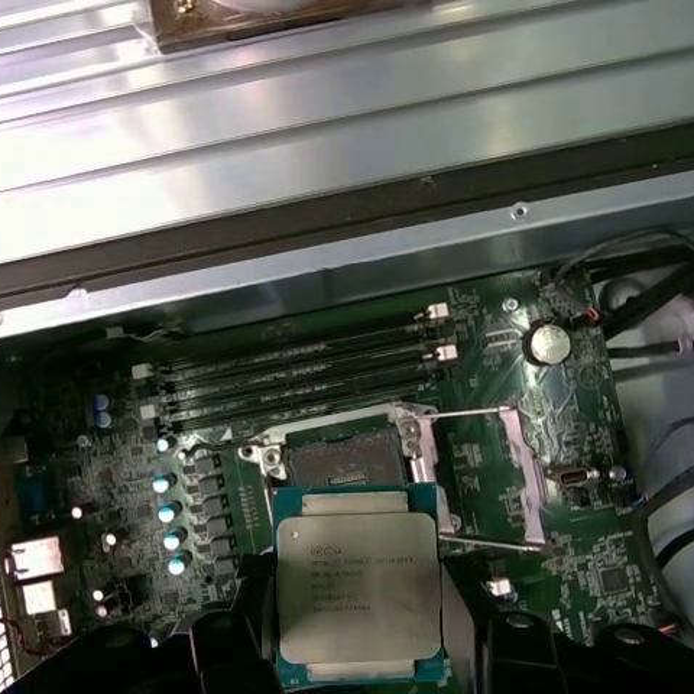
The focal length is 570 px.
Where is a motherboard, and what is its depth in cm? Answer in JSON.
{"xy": [467, 386], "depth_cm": 29.1}
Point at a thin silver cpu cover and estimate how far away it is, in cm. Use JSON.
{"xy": [359, 579], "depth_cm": 14.8}
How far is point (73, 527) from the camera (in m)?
0.29
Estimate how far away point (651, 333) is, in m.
0.31
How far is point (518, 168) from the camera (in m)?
0.14
